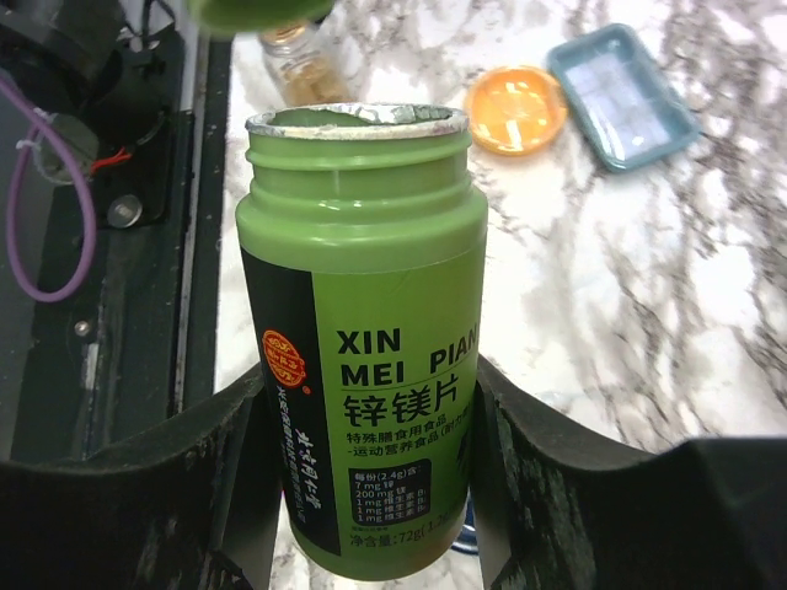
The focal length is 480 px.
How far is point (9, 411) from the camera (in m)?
0.369
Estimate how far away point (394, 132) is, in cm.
7.1
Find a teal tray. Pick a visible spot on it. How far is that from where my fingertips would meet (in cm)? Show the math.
Where the fingertips would meet: at (377, 361), depth ~ 14.9 cm
Teal tray: at (635, 119), depth ~ 35.1 cm
Ahead = object depth - fingertip depth = 35.1 - 14.9 = 20.2 cm
Right of the fingertips ~ 18.1 cm
Down from the fingertips ~ -15.0 cm
Distance = sqrt(ahead**2 + right**2 + down**2) = sqrt(20.2**2 + 18.1**2 + (-15.0)**2) = 31.0 cm
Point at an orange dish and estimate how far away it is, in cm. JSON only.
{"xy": [518, 110], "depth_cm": 36.4}
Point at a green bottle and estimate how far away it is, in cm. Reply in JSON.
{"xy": [362, 218], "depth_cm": 7.5}
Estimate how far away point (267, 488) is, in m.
0.114
